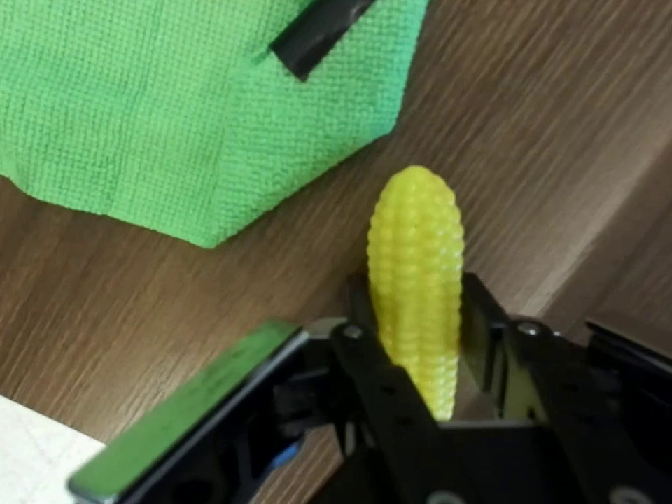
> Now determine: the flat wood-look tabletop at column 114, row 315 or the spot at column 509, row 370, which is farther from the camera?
The flat wood-look tabletop at column 114, row 315 sits farther back.
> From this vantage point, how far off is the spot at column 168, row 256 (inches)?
6.8in or so.
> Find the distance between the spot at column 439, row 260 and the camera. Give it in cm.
14.9cm.
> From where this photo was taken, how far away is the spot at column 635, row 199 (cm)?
Roughly 17.0cm from the viewpoint.
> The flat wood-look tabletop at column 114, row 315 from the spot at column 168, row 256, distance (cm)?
3.0cm or so.
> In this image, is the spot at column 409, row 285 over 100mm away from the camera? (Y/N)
Y.
